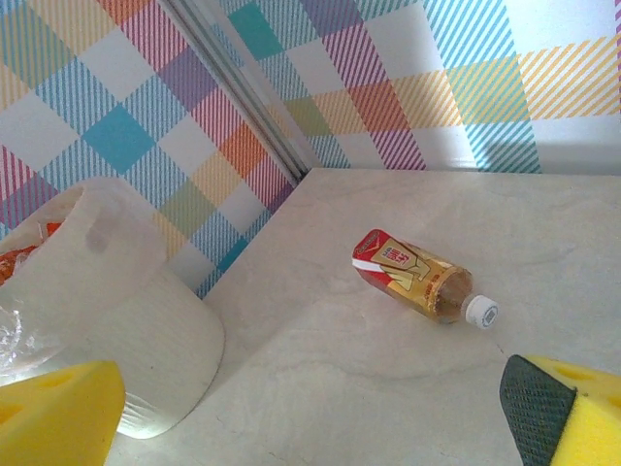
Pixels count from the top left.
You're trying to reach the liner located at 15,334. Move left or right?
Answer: Left
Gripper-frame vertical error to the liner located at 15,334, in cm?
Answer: Down 18.7 cm
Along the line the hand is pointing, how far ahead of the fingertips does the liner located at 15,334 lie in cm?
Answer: About 22.9 cm
